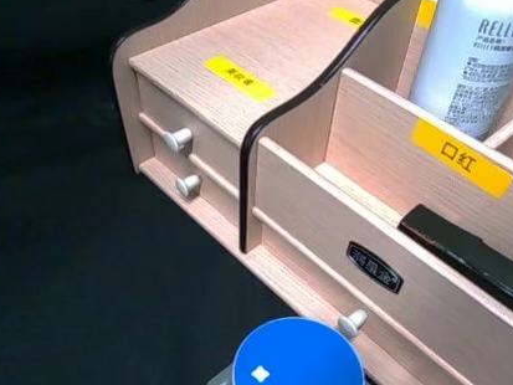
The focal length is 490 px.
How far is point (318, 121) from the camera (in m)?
0.260
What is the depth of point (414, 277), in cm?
20.0
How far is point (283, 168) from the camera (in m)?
0.229
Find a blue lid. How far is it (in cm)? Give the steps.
Pixel: (297, 370)
Edge pixels: (232, 378), (363, 378)
Size in the image = 363 − 232 = 131 px
Actual size ≈ 5.2 cm
Depth = focal length × actual size ÷ size in the image = 490 × 5.2 ÷ 131 = 19.5 cm
